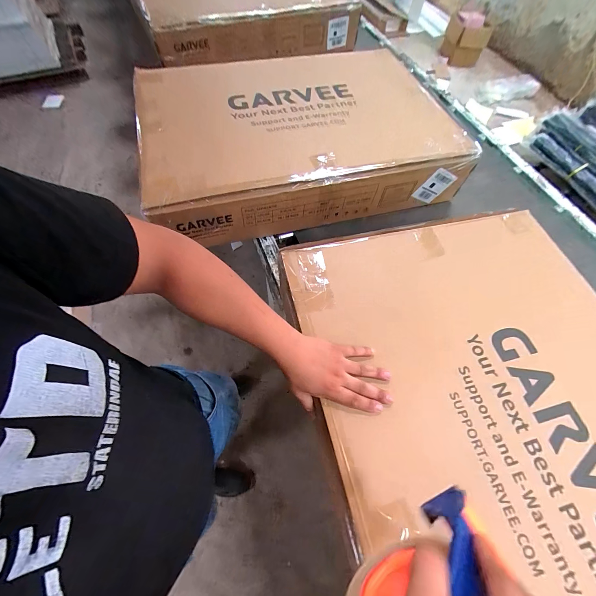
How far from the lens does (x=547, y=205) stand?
91.5 centimetres

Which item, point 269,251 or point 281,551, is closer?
point 269,251

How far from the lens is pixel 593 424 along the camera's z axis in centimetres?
42.8

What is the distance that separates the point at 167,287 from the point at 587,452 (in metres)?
0.66

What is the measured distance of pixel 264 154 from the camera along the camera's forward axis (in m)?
0.80

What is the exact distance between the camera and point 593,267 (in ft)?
2.57

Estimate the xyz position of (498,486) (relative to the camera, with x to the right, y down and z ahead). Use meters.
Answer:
(0.285, 0.267, 0.379)

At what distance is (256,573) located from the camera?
1036 mm

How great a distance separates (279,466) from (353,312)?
1002mm

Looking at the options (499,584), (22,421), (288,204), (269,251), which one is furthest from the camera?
(269,251)

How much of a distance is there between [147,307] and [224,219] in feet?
3.55

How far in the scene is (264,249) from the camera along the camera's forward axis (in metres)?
0.76

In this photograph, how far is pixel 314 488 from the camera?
1.19m

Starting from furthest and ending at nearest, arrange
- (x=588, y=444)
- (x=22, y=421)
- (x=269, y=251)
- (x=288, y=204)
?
(x=269, y=251) > (x=288, y=204) > (x=588, y=444) > (x=22, y=421)

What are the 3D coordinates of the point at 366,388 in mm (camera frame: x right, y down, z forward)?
(107, 140, 416)

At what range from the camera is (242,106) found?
75.4 cm

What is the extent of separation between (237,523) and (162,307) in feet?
3.58

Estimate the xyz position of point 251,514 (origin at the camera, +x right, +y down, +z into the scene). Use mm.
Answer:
(-199, 933, 1150)

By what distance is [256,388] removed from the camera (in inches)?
53.57

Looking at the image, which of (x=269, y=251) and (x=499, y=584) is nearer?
(x=499, y=584)

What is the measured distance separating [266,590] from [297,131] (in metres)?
1.60

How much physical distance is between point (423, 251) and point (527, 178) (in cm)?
79.9

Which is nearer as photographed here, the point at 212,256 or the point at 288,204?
the point at 212,256
